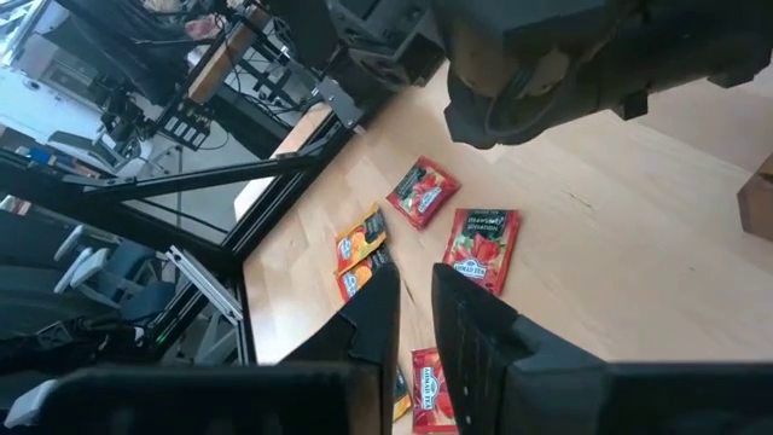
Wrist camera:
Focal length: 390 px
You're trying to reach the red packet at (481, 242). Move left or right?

Right

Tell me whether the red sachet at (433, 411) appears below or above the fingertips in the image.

Below

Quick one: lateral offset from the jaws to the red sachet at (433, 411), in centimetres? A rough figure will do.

Right: 3 cm

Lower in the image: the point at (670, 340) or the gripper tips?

The point at (670, 340)

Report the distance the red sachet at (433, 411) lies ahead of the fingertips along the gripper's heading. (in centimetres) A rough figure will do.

About 14 cm

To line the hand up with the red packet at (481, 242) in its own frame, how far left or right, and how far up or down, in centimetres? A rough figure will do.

Right: 7 cm / down: 9 cm

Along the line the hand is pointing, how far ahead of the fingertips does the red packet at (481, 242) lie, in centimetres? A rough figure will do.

About 22 cm

